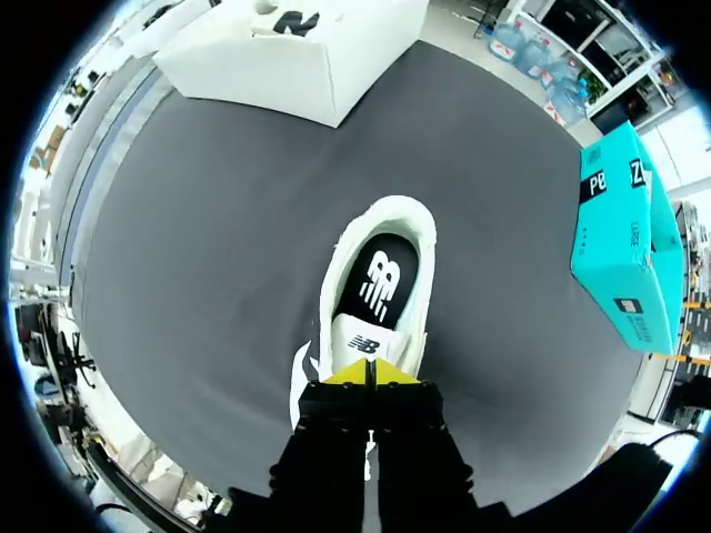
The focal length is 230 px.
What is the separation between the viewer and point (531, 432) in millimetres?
254

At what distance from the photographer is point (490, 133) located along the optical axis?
270 mm

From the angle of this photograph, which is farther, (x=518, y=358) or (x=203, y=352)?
(x=518, y=358)

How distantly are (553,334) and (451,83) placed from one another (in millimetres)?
426

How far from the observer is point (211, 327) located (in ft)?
0.782

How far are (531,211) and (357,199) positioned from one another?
244 millimetres

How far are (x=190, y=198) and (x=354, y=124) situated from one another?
0.250 m

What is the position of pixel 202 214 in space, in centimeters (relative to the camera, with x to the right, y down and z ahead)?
(-22.6, -7.8, 24.4)

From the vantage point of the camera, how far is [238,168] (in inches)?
9.79

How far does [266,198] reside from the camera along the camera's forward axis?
249mm

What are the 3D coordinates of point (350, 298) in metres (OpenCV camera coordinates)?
(-0.020, 0.023, 0.212)

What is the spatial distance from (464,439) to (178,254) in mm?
475

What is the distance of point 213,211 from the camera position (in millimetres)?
245

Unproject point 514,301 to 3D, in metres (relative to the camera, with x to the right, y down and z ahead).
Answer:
(0.184, 0.036, 0.261)

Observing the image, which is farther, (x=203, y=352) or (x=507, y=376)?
(x=507, y=376)

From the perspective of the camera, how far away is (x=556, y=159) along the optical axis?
0.278 meters

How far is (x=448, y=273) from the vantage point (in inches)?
10.11

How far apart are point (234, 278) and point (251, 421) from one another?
0.191m

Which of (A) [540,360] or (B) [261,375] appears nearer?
(B) [261,375]

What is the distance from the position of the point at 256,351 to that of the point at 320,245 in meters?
0.146

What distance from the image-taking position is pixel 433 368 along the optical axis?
0.251 metres
